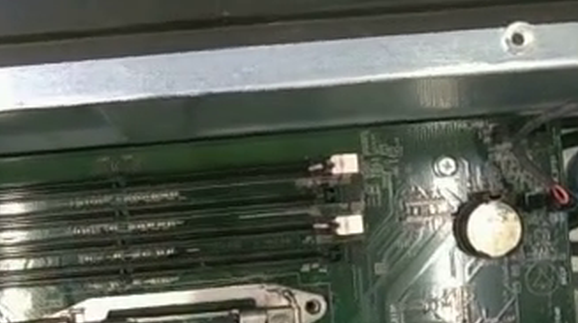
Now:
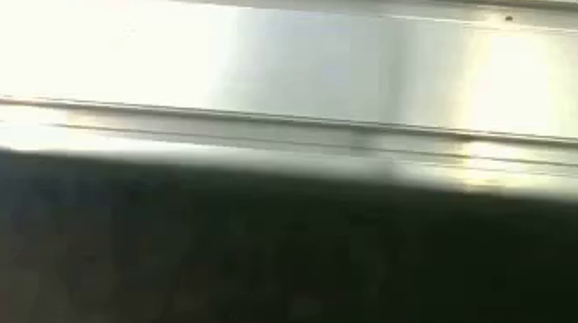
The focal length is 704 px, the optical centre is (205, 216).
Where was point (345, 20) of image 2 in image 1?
out of view
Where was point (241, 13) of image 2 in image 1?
out of view
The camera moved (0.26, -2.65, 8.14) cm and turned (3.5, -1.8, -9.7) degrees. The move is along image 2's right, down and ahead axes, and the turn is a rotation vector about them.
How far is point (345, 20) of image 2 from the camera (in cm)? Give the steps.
In image 1: out of view, so can't triangulate
Depth by eye: about 20.0 cm
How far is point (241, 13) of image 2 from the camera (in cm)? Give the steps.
In image 1: out of view, so can't triangulate
Depth by eye: about 20.1 cm
